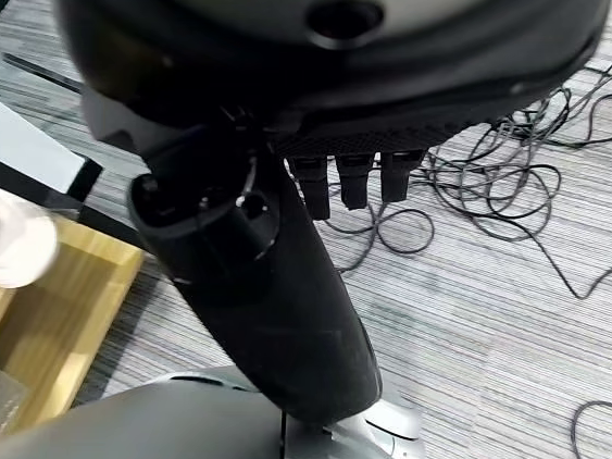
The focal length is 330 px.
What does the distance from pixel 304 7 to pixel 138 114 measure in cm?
3.5

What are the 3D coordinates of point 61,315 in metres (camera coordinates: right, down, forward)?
(-0.389, 0.137, 0.530)

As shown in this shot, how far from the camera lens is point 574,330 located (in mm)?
499

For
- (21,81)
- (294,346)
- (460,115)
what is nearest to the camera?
(460,115)

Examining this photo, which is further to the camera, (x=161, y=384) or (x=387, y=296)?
(x=387, y=296)

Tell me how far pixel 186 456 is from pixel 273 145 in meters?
0.064

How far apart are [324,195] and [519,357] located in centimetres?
53.2

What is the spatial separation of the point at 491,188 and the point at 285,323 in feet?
2.022

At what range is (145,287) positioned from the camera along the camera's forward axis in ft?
2.070

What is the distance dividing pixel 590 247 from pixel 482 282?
185mm

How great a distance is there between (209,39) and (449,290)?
574 millimetres

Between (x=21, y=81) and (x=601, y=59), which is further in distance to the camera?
(x=21, y=81)

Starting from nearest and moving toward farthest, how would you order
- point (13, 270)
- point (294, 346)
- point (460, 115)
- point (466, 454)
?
point (460, 115) → point (294, 346) → point (13, 270) → point (466, 454)

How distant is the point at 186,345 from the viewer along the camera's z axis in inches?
23.01

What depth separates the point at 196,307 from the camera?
7.4 centimetres

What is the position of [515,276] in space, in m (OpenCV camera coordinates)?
(0.345, 0.078, 0.538)

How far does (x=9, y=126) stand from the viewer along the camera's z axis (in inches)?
21.12

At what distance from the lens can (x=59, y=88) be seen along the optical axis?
2.705ft

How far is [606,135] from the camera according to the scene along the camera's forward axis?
594 mm

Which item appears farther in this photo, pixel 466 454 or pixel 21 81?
pixel 21 81

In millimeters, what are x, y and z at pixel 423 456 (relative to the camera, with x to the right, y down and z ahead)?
(172, 334, 477)

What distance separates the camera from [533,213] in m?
0.566

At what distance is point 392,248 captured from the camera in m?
0.581
